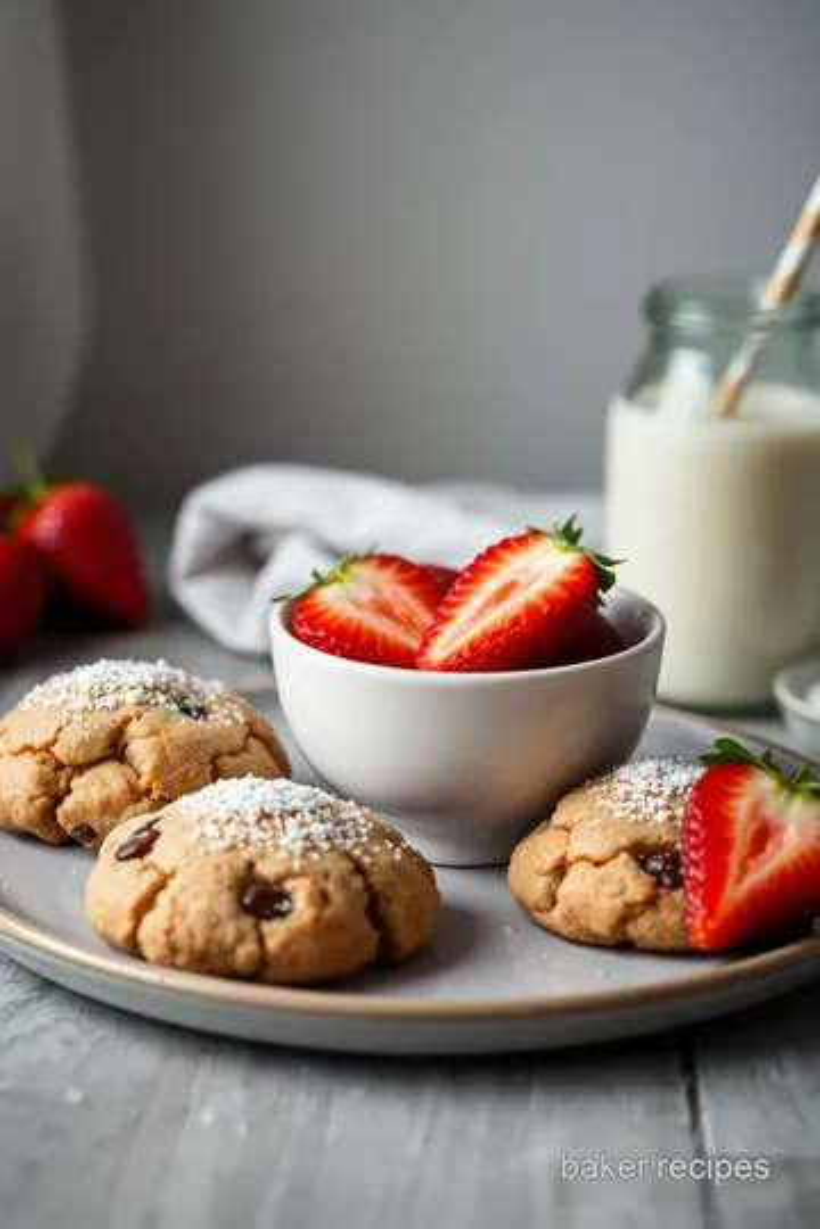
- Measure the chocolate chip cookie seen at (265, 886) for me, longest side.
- Approximately 7.7cm
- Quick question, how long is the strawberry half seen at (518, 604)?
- Approximately 5.2cm
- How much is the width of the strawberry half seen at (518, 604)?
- Approximately 3.2cm
